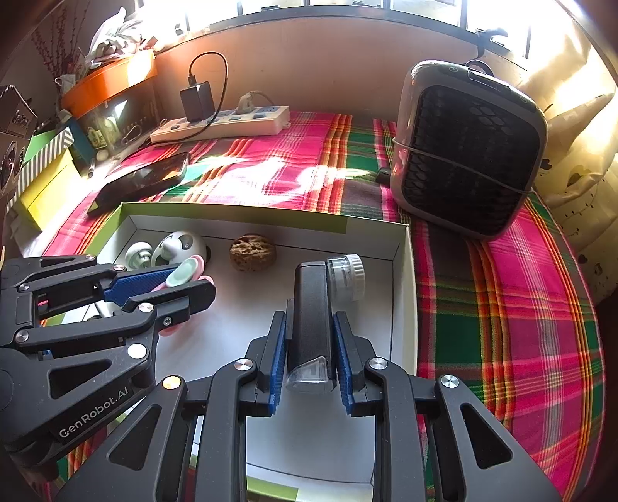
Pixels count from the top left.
Guess how far the white power strip at (224, 126) is from the lens. Report lengths in inches. Tell me briefly. Looks like 11.8 inches.
Guess how far pixel (403, 151) is from the lens. Report lengths in inches. Tell me briefly. Looks like 5.9 inches.
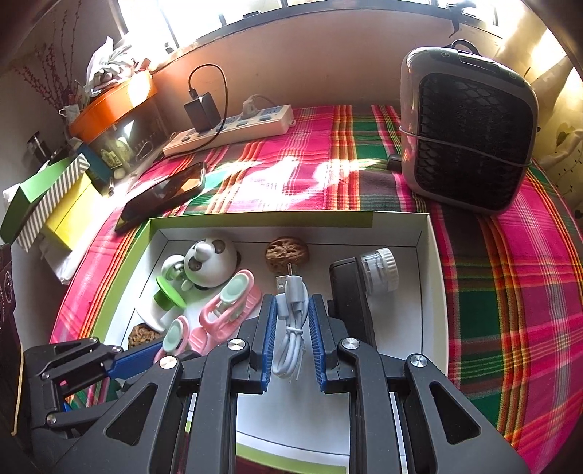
Guess how far pixel (372, 191) is from the lens. Report lengths in inches. Tell me briefly. Looks like 7.6 inches.
Guess how far the small heater at (466, 142) is from the lens. Report lengths in inches. Tell me briefly. Looks like 4.3 inches.
